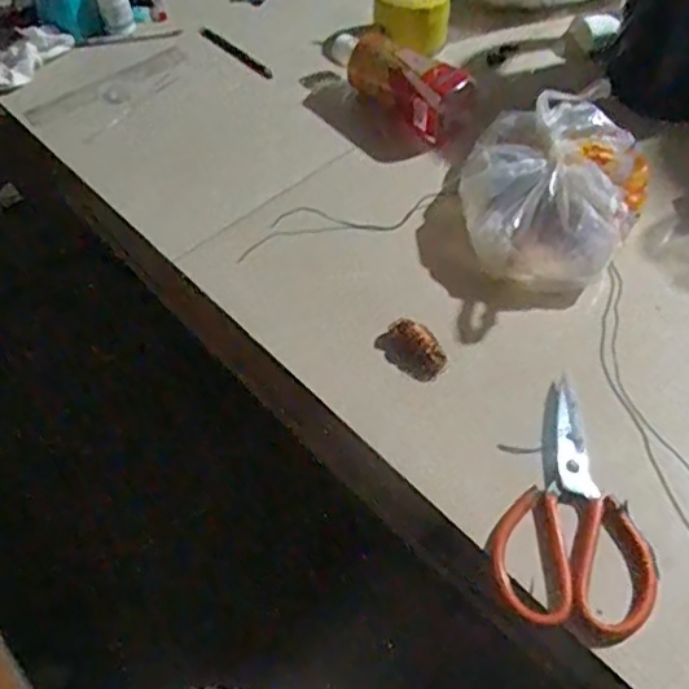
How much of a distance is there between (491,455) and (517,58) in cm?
52.4

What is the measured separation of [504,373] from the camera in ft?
1.955

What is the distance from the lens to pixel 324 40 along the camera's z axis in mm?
908

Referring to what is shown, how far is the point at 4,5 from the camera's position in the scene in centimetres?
95.0

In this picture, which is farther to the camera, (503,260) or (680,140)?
(680,140)

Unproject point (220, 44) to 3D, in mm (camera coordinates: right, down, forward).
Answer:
(-149, -361, 869)

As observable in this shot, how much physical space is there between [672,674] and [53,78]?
0.853 m

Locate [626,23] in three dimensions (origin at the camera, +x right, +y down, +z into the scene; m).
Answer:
(0.298, -0.339, 0.762)

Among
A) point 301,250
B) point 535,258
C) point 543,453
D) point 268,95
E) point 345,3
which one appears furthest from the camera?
point 345,3

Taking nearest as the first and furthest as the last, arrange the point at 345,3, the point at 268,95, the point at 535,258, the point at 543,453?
the point at 543,453 → the point at 535,258 → the point at 268,95 → the point at 345,3

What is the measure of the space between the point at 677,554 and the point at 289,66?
26.21 inches

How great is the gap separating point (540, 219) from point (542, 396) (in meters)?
0.156

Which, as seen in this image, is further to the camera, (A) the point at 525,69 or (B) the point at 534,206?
(A) the point at 525,69

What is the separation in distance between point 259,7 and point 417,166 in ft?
1.258

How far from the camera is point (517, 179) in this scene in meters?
0.639

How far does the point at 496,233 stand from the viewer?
0.626 m

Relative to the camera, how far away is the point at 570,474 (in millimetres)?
530

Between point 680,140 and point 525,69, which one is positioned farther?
point 525,69

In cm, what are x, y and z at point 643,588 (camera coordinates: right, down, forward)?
(20.1, 16.4, 48.5)

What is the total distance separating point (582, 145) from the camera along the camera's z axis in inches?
25.05

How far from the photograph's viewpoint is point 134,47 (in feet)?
2.925

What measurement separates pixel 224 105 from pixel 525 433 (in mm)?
515

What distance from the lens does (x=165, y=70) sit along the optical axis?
2.854 feet
